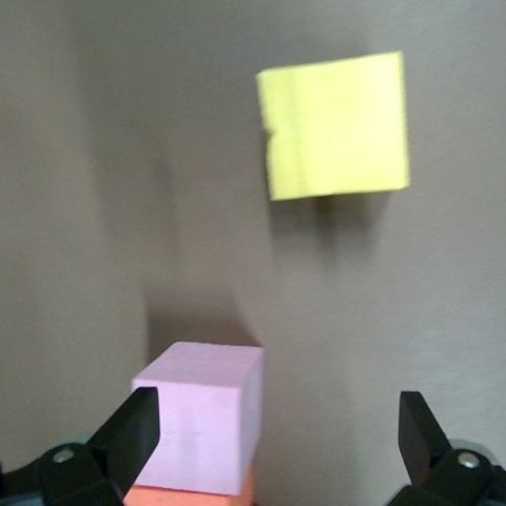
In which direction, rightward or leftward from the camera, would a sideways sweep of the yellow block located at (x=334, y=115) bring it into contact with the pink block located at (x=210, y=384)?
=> Leftward
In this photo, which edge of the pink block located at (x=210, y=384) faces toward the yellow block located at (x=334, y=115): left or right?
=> Right
